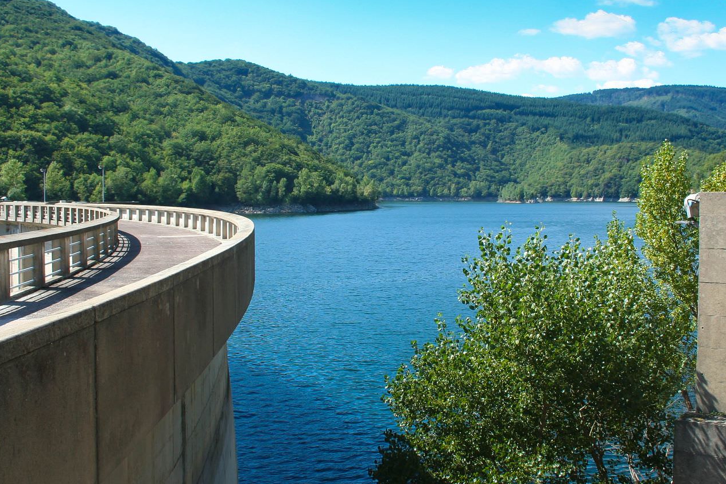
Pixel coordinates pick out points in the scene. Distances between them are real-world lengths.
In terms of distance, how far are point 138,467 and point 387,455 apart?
31.7ft

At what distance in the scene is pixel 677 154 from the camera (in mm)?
40382

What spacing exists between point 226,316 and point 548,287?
7174 millimetres

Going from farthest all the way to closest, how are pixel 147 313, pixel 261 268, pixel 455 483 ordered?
pixel 261 268
pixel 455 483
pixel 147 313

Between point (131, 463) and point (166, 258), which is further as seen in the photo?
point (166, 258)

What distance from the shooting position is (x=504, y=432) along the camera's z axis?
15071 millimetres

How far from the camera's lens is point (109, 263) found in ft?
55.5

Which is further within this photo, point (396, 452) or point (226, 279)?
point (396, 452)

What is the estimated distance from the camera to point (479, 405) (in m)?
15.3

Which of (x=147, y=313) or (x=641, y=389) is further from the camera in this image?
(x=641, y=389)

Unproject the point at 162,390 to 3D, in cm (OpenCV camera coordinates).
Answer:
(-222, 164, 839)

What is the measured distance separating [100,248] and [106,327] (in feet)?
38.8

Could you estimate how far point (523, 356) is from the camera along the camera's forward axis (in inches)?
600

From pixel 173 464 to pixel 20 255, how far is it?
463cm

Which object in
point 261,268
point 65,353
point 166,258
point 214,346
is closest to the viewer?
point 65,353

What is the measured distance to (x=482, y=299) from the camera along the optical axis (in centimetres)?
1703

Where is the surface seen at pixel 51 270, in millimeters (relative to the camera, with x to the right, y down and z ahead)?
(-5418, 485, 13166)

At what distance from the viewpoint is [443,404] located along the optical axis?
15655 millimetres

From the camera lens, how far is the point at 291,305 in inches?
1786

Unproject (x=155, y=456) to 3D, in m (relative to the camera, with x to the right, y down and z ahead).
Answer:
(-2.44, 2.53, 8.94)

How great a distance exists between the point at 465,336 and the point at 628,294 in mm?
4011

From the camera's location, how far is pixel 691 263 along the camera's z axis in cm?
2897

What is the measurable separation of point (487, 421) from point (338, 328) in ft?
77.8
